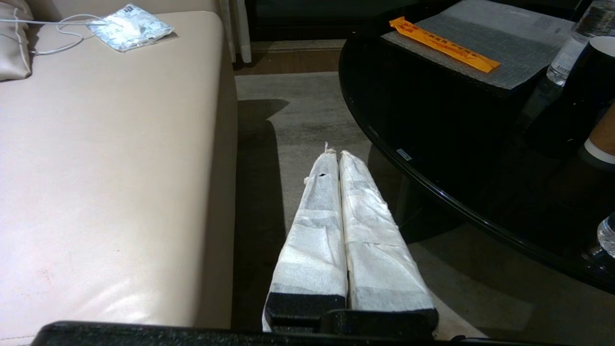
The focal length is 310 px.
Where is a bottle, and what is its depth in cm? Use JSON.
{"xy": [596, 23], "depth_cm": 52.4}
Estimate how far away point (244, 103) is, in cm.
127.5
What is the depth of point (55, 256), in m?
0.34
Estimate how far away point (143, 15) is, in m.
0.69
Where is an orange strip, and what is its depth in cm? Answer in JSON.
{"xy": [468, 56], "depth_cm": 64.8}
